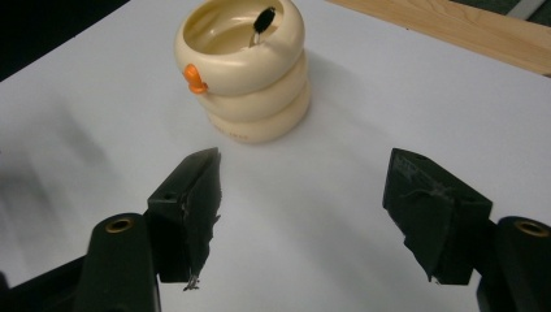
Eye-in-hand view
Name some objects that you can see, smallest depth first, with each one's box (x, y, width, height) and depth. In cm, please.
cream ceramic pot: [174, 0, 137, 143], 21.1 cm
wooden plank: [329, 0, 222, 75], 31.0 cm

